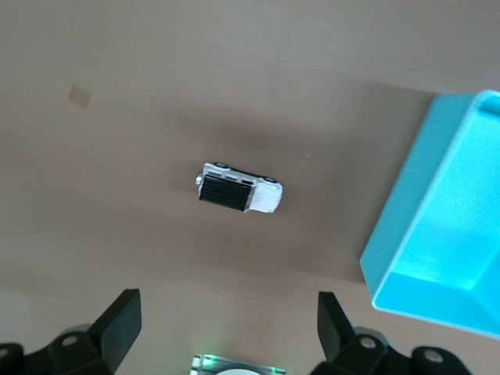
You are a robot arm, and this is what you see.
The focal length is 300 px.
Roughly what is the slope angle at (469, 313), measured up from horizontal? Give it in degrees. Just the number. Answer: 87
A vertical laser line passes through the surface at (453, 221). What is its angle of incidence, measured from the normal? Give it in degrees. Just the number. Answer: 0
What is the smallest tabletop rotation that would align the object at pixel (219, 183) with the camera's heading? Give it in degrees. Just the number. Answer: 79
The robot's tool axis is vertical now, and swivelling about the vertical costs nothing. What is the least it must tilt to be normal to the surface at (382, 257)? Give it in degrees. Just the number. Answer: 85
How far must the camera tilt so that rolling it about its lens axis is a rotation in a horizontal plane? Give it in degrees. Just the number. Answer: 21
